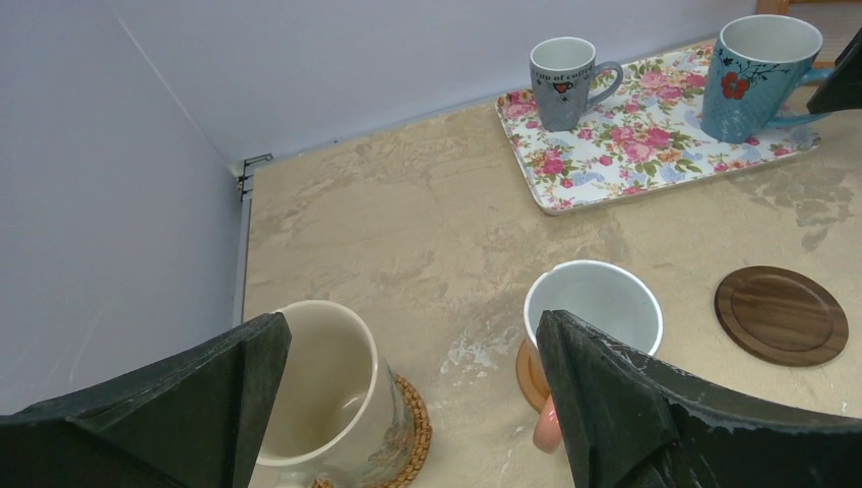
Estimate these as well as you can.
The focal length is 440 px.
By how much should the gripper move forward to bring its tips level with the orange coaster at x=534, y=386? 2.8 inches.
By how much should the gripper move forward to bring its tips level with the cream mug at x=591, y=289? 3.9 inches.
By how much should the gripper move forward to bring its tips level with the woven coaster at x=423, y=446? 1.3 inches.
How far apart sideways are the gripper tips and the orange coaster at x=534, y=386, and in what direction? Right: 3.3 inches.
